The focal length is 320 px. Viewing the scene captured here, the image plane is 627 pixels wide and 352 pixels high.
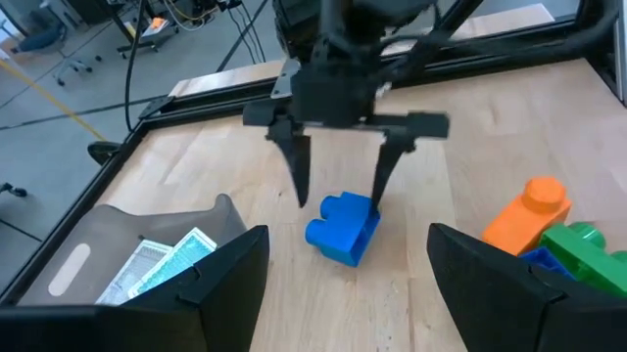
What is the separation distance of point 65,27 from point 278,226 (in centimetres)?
572.4

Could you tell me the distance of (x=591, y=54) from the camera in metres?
0.397

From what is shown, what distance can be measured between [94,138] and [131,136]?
8.936ft

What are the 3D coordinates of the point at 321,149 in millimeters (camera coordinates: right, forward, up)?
(8, 434, 42)

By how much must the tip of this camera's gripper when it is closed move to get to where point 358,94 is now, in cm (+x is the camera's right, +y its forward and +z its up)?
(1.8, 10.4, 7.7)

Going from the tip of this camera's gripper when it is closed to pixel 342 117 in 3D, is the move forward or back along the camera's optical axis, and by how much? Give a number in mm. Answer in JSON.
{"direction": "forward", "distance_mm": 115}

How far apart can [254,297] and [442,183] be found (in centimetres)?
29.5

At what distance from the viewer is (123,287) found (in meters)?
0.342

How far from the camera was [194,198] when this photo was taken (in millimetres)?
446

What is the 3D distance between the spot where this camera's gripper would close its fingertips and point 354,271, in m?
0.206

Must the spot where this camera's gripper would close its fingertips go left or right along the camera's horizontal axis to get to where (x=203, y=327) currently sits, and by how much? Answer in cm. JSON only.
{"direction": "left", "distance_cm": 3.2}

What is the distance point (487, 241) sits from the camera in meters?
0.261

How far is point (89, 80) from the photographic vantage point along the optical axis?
3.895 meters

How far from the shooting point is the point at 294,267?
1.064 ft

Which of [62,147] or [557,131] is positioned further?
[62,147]

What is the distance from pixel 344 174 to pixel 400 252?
12.7 cm

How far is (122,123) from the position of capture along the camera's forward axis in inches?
109.17

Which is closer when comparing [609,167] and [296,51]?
[609,167]

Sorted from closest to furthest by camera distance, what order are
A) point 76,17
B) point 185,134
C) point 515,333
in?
point 515,333 < point 185,134 < point 76,17

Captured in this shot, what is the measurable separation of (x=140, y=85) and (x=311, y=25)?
3435mm

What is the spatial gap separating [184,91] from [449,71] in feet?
1.716

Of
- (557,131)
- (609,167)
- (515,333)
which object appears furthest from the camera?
(557,131)

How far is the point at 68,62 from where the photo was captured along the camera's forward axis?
449.3cm

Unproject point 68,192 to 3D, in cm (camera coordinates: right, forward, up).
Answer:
(-180.3, 228.4, -9.0)

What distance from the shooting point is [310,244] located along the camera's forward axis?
33.7cm

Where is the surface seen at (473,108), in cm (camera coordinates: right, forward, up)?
(20.1, 40.3, 9.2)
